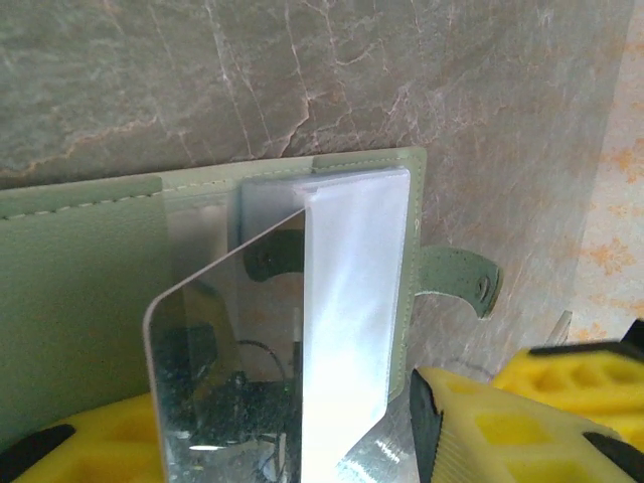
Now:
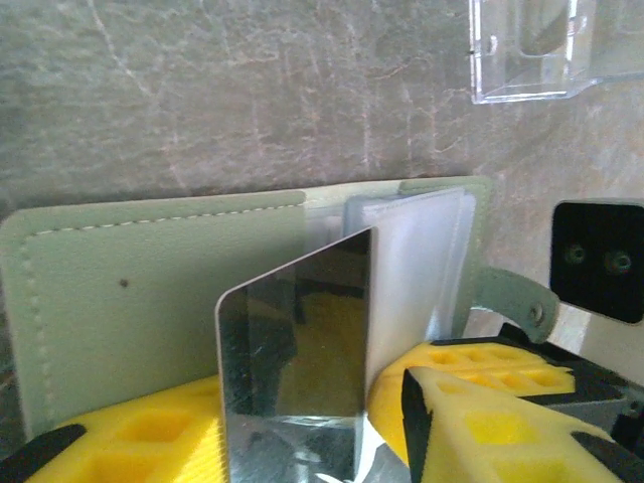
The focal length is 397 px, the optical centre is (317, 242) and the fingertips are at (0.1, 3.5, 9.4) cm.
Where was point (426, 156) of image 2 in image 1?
[326, 72]
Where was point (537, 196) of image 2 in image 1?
[486, 119]
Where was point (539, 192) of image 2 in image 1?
[488, 115]
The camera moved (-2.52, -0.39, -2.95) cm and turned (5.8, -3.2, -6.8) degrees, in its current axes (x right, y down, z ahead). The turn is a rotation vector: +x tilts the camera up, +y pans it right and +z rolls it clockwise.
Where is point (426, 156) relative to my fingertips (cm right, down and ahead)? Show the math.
Match in image 1: (326, 72)
Lens distortion: small
Without the rotation = (326, 72) rotated by (-5.8, 3.2, 6.8) degrees = (365, 121)
Disparity in x = 365 - 426 = -61 px
Pixels from centre = 365 - 317 = 48 px
Depth = (focal length * move right - pixels from centre * move ahead) / disparity = (397 * (-2.52) - 48 * (-2.95)) / (-61) = (-1000.44 - (-141.6)) / (-61) = -858.84 / (-61) = 14.1 cm
Right of the camera = (x - centre x) * depth / focal length = (426 - 317) * 14.1 / 397 = 3.9 cm
Down from the camera = (y - centre y) * depth / focal length = (156 - 242) * 14.1 / 397 = -3.1 cm
From the fingertips = (right, down, depth) - fingertips = (3.9, -3.1, 14.1) - (0.1, 3.5, 9.4) = (3.8, -6.6, 4.7) cm
Between the fingers? no
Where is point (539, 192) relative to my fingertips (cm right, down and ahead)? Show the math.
Match in image 1: (488, 115)
Lens distortion: small
Without the rotation = (488, 115) rotated by (-5.8, 3.2, 6.8) degrees = (522, 177)
Disparity in x = 522 - 539 = -17 px
Pixels from centre = 522 - 317 = 205 px
Depth = (focal length * move right - pixels from centre * move ahead) / disparity = (397 * (-2.52) - 205 * (-2.95)) / (-17) = (-1000.44 - (-604.75)) / (-17) = -395.69 / (-17) = 23.3 cm
Right of the camera = (x - centre x) * depth / focal length = (539 - 317) * 23.3 / 397 = 13.0 cm
Down from the camera = (y - centre y) * depth / focal length = (192 - 242) * 23.3 / 397 = -2.9 cm
From the fingertips = (right, down, depth) - fingertips = (13.0, -2.9, 23.3) - (0.1, 3.5, 9.4) = (12.9, -6.4, 13.9) cm
Between the fingers? no
